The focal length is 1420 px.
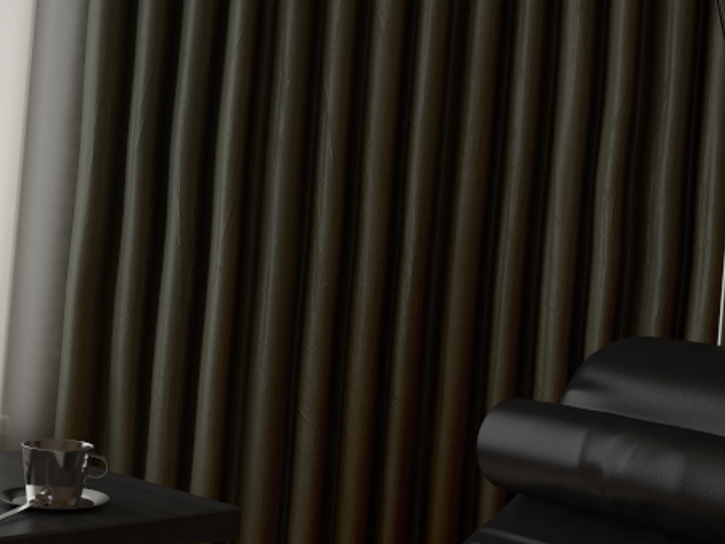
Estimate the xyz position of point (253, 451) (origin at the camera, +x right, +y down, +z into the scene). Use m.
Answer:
(-0.22, 0.35, 2.83)

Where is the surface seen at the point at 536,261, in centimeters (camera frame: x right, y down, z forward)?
(36, -2, 291)

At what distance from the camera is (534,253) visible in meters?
2.91

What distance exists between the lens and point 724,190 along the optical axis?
273 centimetres

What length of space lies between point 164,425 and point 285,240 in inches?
17.3

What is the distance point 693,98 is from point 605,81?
0.18 metres

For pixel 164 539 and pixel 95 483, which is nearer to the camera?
pixel 164 539

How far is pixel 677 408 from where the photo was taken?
76.6 inches

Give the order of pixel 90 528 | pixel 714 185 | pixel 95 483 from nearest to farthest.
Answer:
pixel 90 528 → pixel 95 483 → pixel 714 185

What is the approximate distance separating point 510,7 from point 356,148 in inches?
17.0

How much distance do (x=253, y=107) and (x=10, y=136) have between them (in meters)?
0.50

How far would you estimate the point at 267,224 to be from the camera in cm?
284

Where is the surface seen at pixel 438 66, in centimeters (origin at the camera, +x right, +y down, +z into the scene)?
(15, -41, 282)

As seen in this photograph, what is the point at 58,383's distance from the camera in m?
3.00

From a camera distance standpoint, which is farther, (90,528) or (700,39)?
(700,39)

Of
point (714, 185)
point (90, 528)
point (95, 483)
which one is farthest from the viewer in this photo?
point (714, 185)

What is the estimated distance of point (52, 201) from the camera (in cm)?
296

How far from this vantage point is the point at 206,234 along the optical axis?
2.91m

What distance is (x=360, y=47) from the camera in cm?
289

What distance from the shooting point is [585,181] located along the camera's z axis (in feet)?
9.44

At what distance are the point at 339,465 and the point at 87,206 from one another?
73 centimetres

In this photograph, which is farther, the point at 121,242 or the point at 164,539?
the point at 121,242

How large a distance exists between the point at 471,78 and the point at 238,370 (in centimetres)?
76
